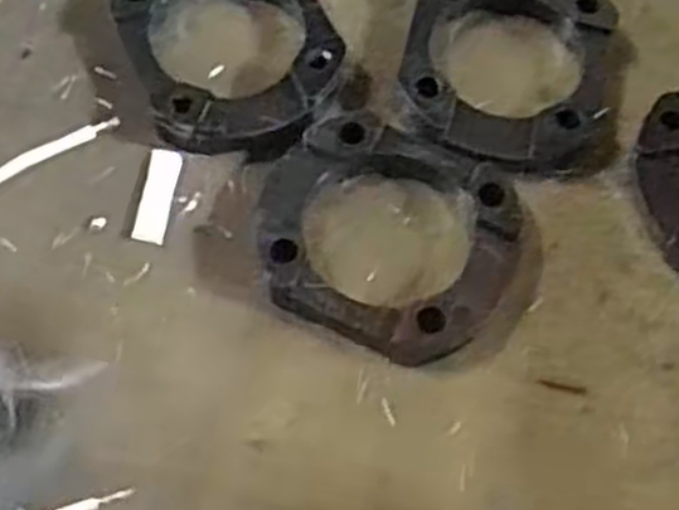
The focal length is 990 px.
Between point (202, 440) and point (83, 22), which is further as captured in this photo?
point (83, 22)

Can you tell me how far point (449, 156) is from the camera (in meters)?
0.228

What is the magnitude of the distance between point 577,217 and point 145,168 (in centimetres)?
10.2

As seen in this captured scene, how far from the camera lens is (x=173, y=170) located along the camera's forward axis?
23.2cm

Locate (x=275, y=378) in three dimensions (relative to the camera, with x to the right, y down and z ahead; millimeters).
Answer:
(-14, 27, 214)

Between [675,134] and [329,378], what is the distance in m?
0.098

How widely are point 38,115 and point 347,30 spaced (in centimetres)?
8.0

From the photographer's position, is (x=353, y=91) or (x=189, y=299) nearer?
(x=189, y=299)

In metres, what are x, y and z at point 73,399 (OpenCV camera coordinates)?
(-0.056, 0.031, 0.209)

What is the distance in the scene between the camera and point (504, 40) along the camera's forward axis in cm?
25.3

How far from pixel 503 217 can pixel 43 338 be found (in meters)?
0.104

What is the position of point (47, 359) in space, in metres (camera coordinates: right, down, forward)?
(-0.063, 0.023, 0.213)

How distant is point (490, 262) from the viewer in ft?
0.719

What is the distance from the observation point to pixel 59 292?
0.219m

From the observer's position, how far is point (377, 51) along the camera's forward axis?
251mm

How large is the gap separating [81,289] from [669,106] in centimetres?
14.2

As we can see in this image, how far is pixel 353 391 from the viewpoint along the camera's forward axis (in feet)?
0.698

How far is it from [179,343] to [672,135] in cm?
12.2

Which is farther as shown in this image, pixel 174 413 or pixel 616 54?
pixel 616 54

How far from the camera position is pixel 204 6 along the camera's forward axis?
0.251 m

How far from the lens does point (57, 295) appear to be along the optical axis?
0.219m
